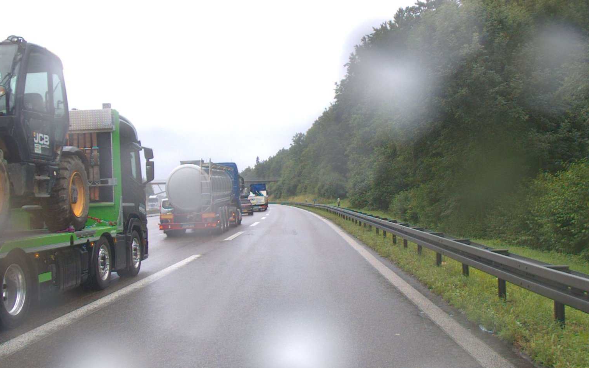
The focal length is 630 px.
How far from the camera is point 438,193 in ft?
112

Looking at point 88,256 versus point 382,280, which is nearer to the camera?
point 88,256

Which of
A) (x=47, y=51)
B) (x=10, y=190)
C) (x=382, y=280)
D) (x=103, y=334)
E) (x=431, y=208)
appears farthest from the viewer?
(x=431, y=208)

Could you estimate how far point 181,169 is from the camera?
26668 mm

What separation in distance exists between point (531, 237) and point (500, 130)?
983 centimetres

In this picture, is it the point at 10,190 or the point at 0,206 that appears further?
the point at 10,190

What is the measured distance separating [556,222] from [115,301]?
522 inches

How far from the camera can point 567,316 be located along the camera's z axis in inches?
278

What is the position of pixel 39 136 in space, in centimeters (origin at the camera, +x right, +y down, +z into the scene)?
(-346, -61, 851)

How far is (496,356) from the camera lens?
6127 mm

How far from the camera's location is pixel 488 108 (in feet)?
86.7

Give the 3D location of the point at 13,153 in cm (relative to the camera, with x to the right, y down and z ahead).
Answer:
(-353, -36, 787)

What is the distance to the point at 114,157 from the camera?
38.3ft

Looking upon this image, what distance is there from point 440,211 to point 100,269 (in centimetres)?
2692

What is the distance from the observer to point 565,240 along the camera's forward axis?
58.9 feet

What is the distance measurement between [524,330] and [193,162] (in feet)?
71.9

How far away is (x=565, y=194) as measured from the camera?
17.8 m

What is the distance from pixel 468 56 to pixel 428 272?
1676 cm

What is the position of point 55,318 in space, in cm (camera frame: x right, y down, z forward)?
(-310, 166, 809)

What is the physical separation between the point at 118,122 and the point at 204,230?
20357 millimetres

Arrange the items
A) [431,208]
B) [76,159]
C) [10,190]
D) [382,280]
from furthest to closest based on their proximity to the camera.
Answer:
[431,208]
[382,280]
[76,159]
[10,190]

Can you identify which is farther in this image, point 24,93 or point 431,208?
point 431,208

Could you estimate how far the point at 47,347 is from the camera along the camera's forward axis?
6.41 metres
